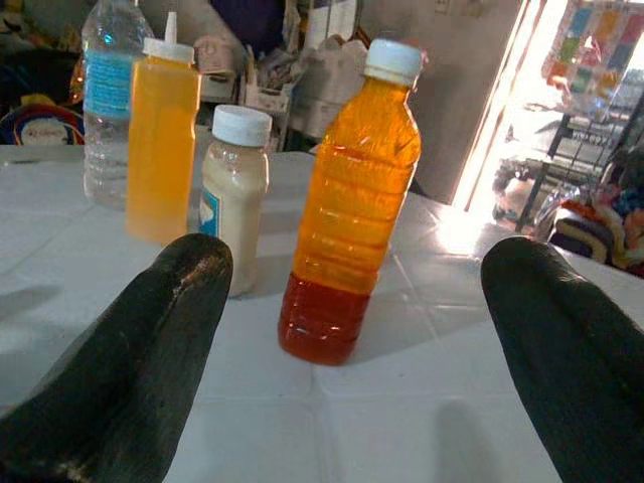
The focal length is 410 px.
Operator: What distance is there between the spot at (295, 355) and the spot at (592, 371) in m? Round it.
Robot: Approximately 0.22 m
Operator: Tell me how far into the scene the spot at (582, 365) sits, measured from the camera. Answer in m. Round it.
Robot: Approximately 0.07 m
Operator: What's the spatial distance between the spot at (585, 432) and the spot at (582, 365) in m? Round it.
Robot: Approximately 0.01 m
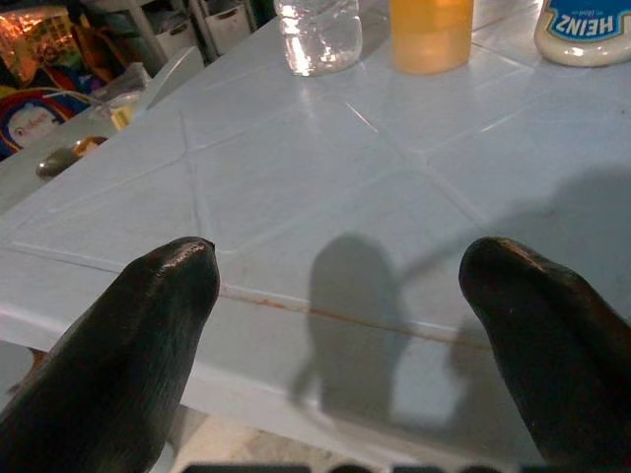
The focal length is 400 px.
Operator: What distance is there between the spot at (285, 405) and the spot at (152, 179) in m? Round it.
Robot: Approximately 0.18 m
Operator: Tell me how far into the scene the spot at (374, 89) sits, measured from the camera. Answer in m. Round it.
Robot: Approximately 0.28 m
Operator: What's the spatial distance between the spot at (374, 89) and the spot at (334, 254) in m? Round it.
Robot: Approximately 0.16 m
